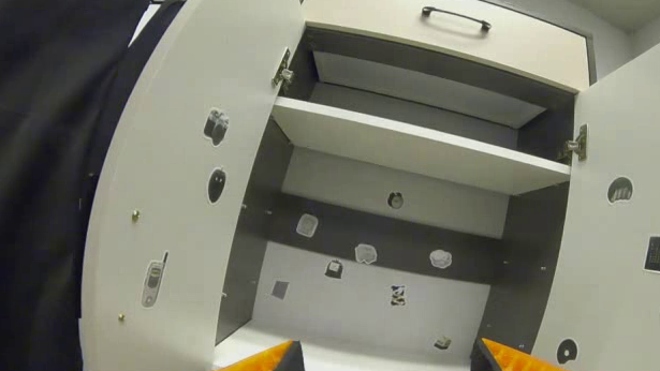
- I want to know how far the shoe cabinet at (446, 17) is from the camera.
- ~7.9 inches.
- I want to know how far point (230, 197) is from the camera.
- ~7.5 inches.
- I want to know how far point (410, 181) is from the camera.
- ~12.4 inches.
- I want to know how far point (244, 338) is from the camera.
- ~10.1 inches.
- I want to know how far point (288, 258) is from the camera.
- ~12.8 inches.
- I want to know how far point (210, 364) is from the camera.
- ~7.5 inches.
